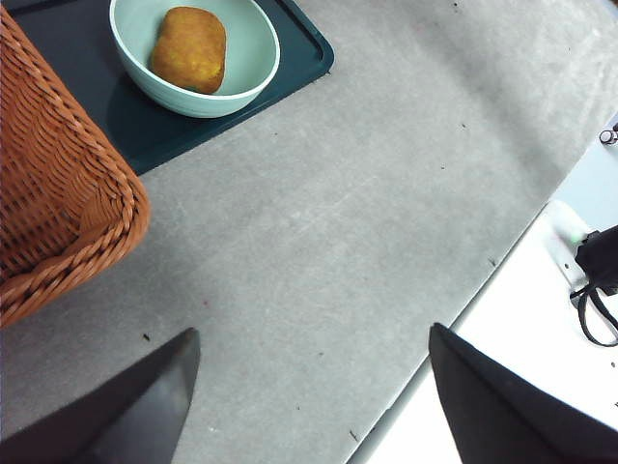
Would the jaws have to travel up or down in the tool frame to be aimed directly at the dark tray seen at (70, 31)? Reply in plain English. In gripper coordinates, the vertical direction toward the dark tray seen at (70, 31) is up.
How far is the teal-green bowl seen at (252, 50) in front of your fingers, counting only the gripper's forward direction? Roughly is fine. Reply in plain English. Depth-wise, along the approach, the teal-green bowl seen at (252, 50) lies in front of the fingers by 28cm.
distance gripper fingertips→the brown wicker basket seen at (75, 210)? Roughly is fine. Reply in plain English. The distance separating the brown wicker basket seen at (75, 210) from the fingertips is 22cm.
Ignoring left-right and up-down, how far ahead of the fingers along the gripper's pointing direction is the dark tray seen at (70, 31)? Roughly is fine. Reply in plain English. In the gripper's forward direction, the gap from the tips to the dark tray seen at (70, 31) measures 27cm.
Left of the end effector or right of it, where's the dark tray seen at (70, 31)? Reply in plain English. In this image, the dark tray seen at (70, 31) sits on the gripper's left.
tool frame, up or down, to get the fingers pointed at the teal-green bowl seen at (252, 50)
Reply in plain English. In the end effector's frame, the vertical direction toward the teal-green bowl seen at (252, 50) is up.
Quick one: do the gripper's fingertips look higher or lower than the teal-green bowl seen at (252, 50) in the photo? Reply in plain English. The gripper's fingertips are lower in the photo.
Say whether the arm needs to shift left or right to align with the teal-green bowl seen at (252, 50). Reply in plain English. In the photo, the teal-green bowl seen at (252, 50) is found to the left of the gripper.
